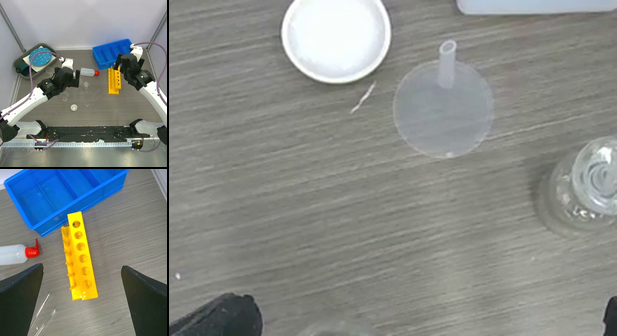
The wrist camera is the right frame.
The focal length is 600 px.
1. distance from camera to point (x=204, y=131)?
~39.4 cm.
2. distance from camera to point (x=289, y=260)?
~37.4 cm.
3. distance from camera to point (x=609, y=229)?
~36.6 cm.
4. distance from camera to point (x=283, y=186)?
~38.4 cm.
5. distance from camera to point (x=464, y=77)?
~39.2 cm.
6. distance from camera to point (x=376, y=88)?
~39.3 cm.
